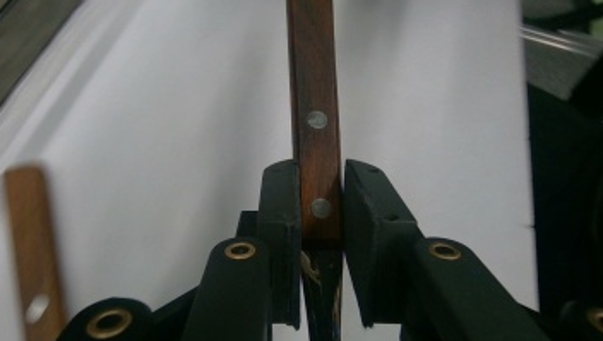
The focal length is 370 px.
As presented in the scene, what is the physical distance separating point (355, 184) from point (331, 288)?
0.084ft

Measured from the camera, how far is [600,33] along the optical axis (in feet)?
4.018

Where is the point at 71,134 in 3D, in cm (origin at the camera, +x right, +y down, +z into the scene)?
(-11.0, -1.7, 17.0)

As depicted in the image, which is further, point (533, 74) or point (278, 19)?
point (533, 74)

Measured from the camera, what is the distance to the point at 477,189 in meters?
0.185

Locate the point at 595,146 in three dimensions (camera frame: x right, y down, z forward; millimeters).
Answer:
(236, -19, 307)

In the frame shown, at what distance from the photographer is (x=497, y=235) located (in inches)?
6.93

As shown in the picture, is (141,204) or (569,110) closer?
(141,204)

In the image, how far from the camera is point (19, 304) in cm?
13.6

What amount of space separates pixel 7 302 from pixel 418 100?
21.0cm

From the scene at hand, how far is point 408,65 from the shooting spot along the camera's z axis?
0.216 m

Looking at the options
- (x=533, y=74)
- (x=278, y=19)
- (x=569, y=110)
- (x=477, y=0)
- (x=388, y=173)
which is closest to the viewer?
(x=388, y=173)

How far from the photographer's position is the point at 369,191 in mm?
82

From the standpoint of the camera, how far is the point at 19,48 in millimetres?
169

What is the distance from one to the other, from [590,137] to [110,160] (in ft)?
1.171

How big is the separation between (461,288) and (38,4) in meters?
0.217

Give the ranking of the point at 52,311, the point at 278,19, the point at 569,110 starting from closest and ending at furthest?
1. the point at 52,311
2. the point at 278,19
3. the point at 569,110

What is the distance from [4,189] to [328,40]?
143 millimetres

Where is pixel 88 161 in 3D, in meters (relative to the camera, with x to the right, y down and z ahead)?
(-0.098, -0.004, 0.165)

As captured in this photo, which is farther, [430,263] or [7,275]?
[7,275]

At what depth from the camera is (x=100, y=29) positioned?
0.655ft

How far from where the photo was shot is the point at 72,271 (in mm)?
144

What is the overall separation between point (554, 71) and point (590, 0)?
0.424m
